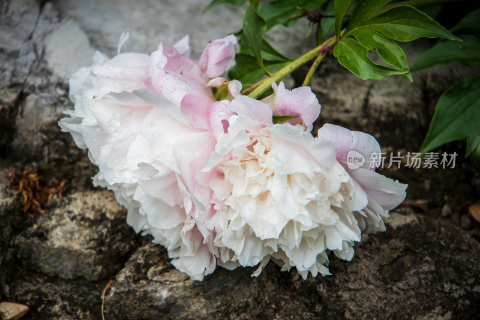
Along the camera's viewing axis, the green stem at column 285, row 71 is 41.2 cm out.
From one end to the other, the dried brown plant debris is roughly 4.7 cm.
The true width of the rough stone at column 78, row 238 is 8.6 cm.
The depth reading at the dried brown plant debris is 46.1 cm.
